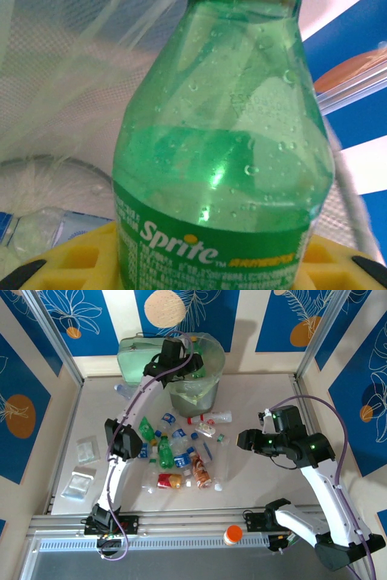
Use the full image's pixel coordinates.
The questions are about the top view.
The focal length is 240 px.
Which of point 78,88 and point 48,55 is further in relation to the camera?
point 78,88

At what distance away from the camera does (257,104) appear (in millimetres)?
59

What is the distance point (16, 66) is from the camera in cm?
14.0

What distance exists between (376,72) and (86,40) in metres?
0.59

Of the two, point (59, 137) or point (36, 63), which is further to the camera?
point (59, 137)

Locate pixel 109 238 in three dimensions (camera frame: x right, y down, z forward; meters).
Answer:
(-0.027, 0.030, 0.075)

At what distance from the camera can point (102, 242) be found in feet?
0.24

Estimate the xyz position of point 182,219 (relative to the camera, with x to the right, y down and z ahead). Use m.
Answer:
(-0.002, 0.014, 0.045)

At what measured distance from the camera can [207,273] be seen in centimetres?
4.6

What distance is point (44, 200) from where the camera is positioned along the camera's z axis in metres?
0.29

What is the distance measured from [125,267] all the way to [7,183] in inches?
11.42

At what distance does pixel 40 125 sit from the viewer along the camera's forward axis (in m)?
0.20

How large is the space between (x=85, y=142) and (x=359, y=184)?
593mm

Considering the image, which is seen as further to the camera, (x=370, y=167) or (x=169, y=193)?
(x=370, y=167)

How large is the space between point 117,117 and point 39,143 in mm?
93

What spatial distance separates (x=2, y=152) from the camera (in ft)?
0.75

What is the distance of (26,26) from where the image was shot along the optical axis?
12.1 centimetres

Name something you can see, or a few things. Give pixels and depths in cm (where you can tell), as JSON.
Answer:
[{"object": "clear blue-labelled bottle", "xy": [42, 226]}, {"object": "green Sprite bottle", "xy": [223, 151], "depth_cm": 5.3}]
